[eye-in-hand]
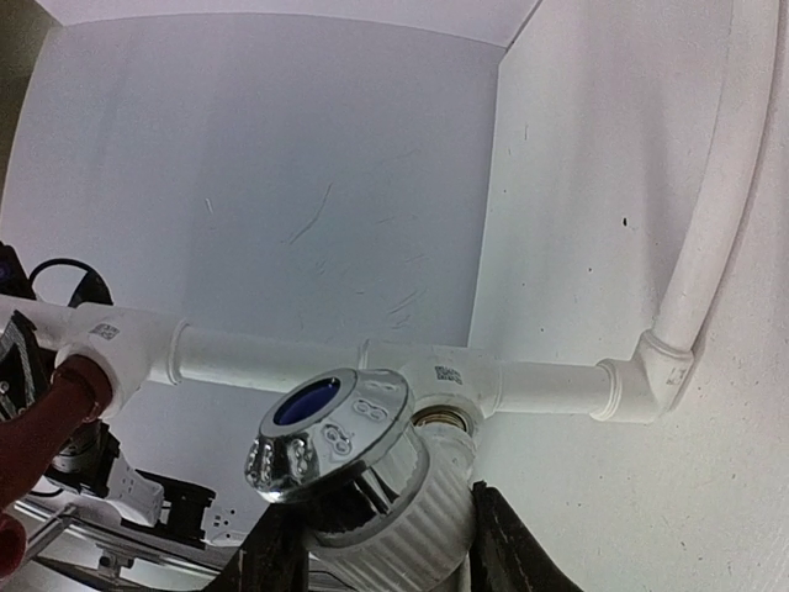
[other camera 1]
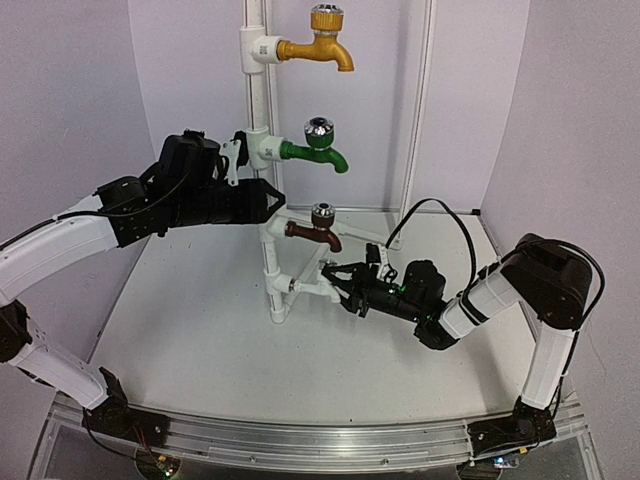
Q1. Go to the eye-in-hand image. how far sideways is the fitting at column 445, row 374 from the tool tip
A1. 22 mm right

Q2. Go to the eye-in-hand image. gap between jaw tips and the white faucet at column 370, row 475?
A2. 29 mm

